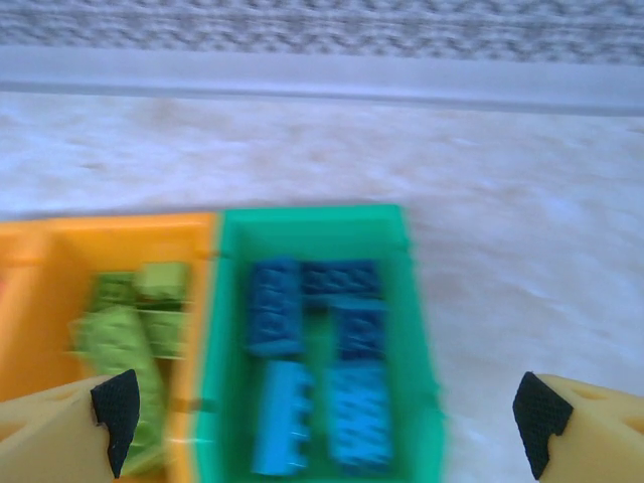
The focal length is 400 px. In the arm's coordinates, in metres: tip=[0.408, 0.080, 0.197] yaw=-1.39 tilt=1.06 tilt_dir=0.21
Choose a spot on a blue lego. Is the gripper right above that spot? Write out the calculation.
Blue lego: pixel (360, 417)
Spot straight below the gripper: (337, 469)
Gap right in the picture ≈ 0.014 m
Gap up in the picture ≈ 0.025 m
Picture right, in the arm's axes = (cos(yaw), sin(yaw)) = (cos(-1.39), sin(-1.39)) = (0.180, -0.984)
Picture up, in the arm's axes = (-sin(yaw), cos(yaw)) = (0.984, 0.180)
Move = gap right × picture right + gap up × picture up = 0.014 × (0.180, -0.984) + 0.025 × (0.984, 0.180) = (0.027, -0.009) m
New position = tip + move = (0.408, 0.080) + (0.027, -0.009) = (0.435, 0.071) m
Distance to move = √(0.027² + (-0.009)²) = 0.028 m
Lined up (within 0.02 m)? 0.028 ≥ 0.02, so no
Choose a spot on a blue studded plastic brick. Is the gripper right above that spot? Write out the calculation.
Blue studded plastic brick: pixel (285, 410)
Spot straight below the gripper: (337, 469)
Gap right in the picture ≈ -0.030 m
Gap up in the picture ≈ 0.030 m
Picture right, in the arm's axes = (cos(yaw), sin(yaw)) = (cos(-1.39), sin(-1.39)) = (0.180, -0.984)
Picture up, in the arm's axes = (-sin(yaw), cos(yaw)) = (0.984, 0.180)
Move = gap right × picture right + gap up × picture up = -0.030 × (0.180, -0.984) + 0.030 × (0.984, 0.180) = (0.024, 0.035) m
New position = tip + move = (0.408, 0.080) + (0.024, 0.035) = (0.432, 0.115) m
Distance to move = √(0.024² + 0.035²) = 0.042 m
Lined up (within 0.02 m)? 0.042 ≥ 0.02, so no
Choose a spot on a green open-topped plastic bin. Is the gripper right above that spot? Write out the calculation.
Green open-topped plastic bin: pixel (338, 231)
Spot straight below the gripper: (337, 469)
Gap right in the picture ≈ 0.004 m
Gap up in the picture ≈ 0.134 m
Picture right, in the arm's axes = (cos(yaw), sin(yaw)) = (cos(-1.39), sin(-1.39)) = (0.180, -0.984)
Picture up, in the arm's axes = (-sin(yaw), cos(yaw)) = (0.984, 0.180)
Move = gap right × picture right + gap up × picture up = 0.004 × (0.180, -0.984) + 0.134 × (0.984, 0.180) = (0.133, 0.020) m
New position = tip + move = (0.408, 0.080) + (0.133, 0.020) = (0.541, 0.100) m
Distance to move = √(0.133² + 0.020²) = 0.134 m
Lined up (within 0.02 m)? 0.134 ≥ 0.02, so no
